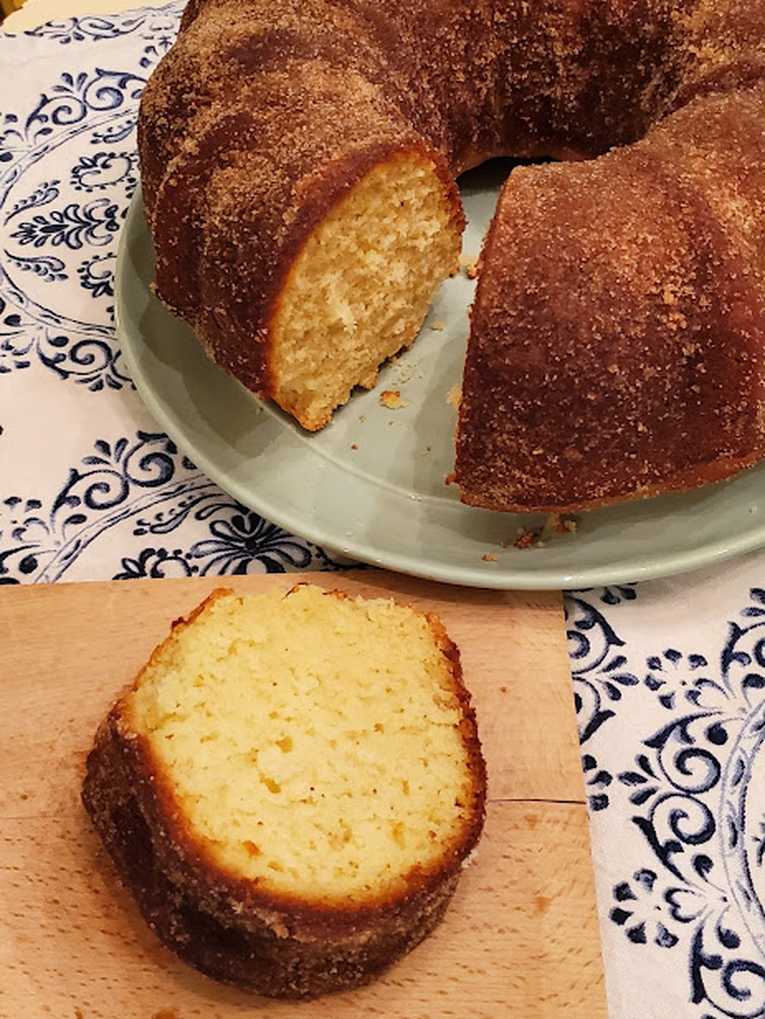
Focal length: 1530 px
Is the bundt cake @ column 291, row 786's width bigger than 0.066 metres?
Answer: Yes
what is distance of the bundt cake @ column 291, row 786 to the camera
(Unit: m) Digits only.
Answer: 0.34
